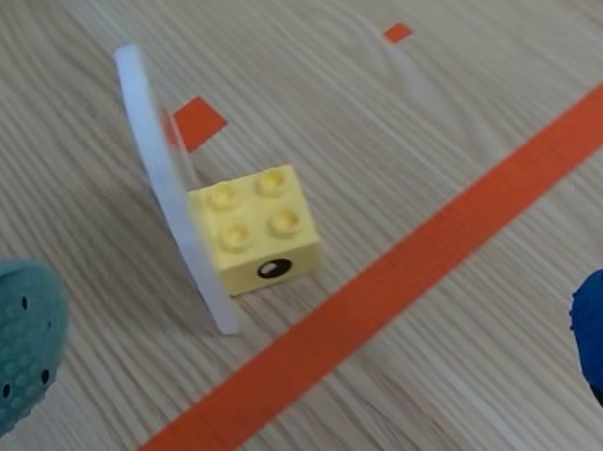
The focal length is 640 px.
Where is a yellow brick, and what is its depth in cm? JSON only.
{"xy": [254, 220], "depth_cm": 19.6}
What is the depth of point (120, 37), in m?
0.264
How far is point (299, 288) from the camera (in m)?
0.210
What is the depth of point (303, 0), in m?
0.269
